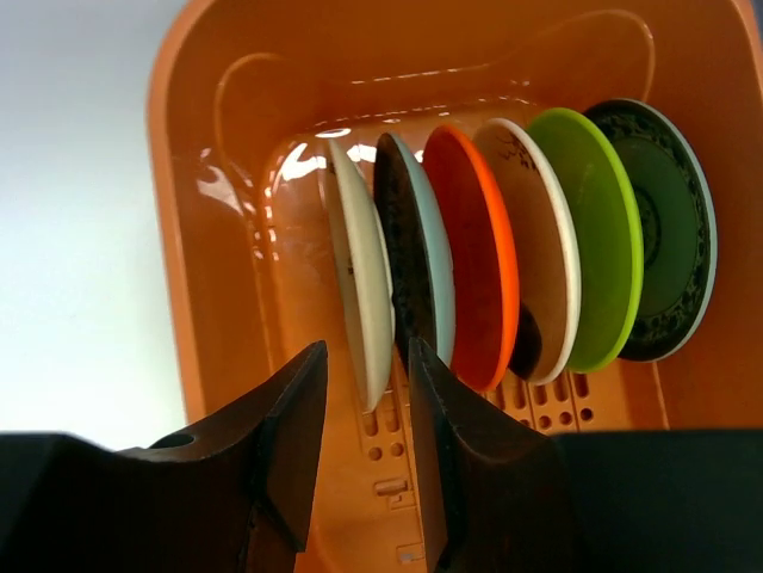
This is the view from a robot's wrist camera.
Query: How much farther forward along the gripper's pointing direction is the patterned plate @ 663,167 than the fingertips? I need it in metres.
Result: 0.118 m
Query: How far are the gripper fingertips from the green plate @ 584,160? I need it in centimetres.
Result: 15.3 cm
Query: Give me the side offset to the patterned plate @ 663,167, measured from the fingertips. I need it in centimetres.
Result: Right 14.8 cm
